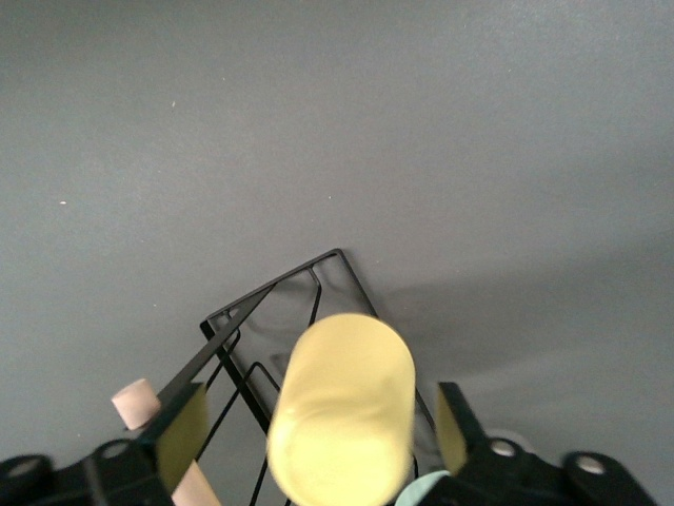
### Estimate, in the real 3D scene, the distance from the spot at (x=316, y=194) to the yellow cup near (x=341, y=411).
7.3 inches

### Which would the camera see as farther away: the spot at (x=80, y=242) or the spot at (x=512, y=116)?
The spot at (x=80, y=242)

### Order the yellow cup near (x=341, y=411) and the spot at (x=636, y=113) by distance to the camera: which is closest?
The yellow cup near (x=341, y=411)

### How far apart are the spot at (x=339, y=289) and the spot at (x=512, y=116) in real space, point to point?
7.0 inches

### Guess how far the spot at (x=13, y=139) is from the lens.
12.9 inches

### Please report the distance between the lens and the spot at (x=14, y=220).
13.5 inches

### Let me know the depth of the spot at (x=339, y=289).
12.7 inches

